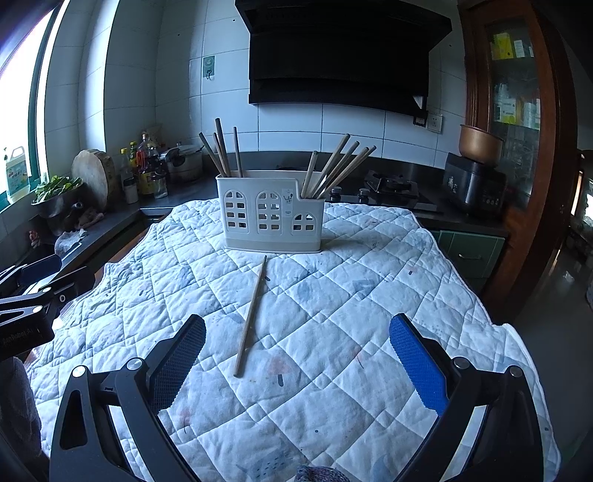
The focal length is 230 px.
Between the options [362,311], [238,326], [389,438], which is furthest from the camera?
[362,311]

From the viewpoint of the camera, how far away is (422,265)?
398mm

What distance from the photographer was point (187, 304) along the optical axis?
303 mm

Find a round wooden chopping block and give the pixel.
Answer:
(95,180)

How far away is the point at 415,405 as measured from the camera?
175mm

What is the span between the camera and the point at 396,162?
1.062m

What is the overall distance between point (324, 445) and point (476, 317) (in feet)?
0.985

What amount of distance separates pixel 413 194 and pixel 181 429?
3.338 feet

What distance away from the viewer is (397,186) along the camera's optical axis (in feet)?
2.850

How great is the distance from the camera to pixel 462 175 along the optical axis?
724 mm

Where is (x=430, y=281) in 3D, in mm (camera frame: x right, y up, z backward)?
(241, -52, -354)

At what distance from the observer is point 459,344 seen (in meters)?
0.235

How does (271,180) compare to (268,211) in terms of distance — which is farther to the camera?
(268,211)

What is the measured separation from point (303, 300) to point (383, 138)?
42.07 inches

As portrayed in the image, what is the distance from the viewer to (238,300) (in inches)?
12.49

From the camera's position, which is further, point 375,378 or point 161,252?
point 161,252

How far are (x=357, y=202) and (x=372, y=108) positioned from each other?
0.607 meters

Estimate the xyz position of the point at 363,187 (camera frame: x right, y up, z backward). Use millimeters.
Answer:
(304, 294, -971)
